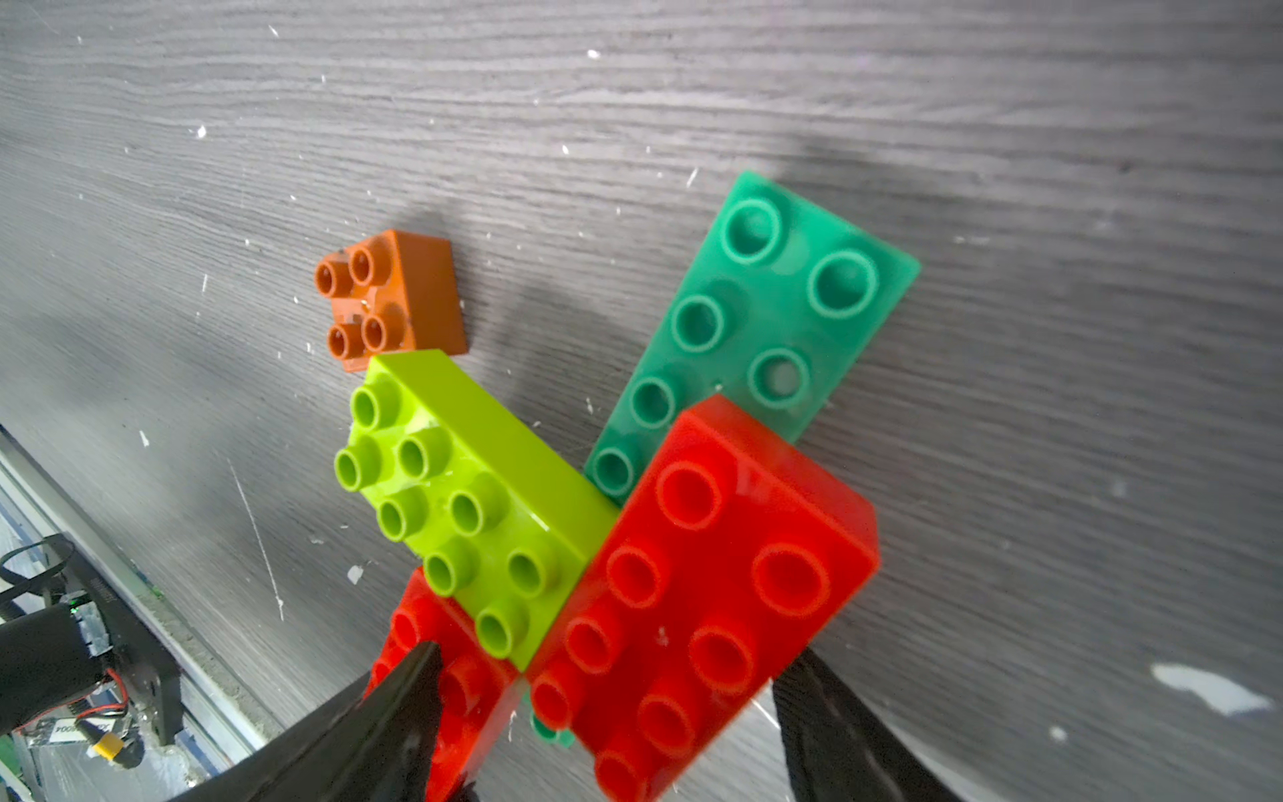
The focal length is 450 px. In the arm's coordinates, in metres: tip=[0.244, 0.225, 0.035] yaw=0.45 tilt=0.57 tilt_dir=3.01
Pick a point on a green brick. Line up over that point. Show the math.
Green brick: pixel (764, 327)
Spot straight below the gripper: (621, 660)
Error right in the image ≈ 0.025 m
Error up in the image ≈ 0.066 m
Image right, in the arm's axes = (cos(yaw), sin(yaw)) = (cos(0.45), sin(0.45)) = (0.900, 0.435)
Image up, in the arm's axes = (-sin(yaw), cos(yaw)) = (-0.435, 0.900)
Move = error right × image right + error up × image up = 0.025 × (0.900, 0.435) + 0.066 × (-0.435, 0.900) = (-0.006, 0.070) m
Target = tip + move = (0.244, 0.225) + (-0.006, 0.070) = (0.238, 0.295) m
Length of the move = √((-0.006)² + 0.070²) = 0.070 m
Lined up already (within 0.02 m)? 0.070 ≥ 0.02, so no
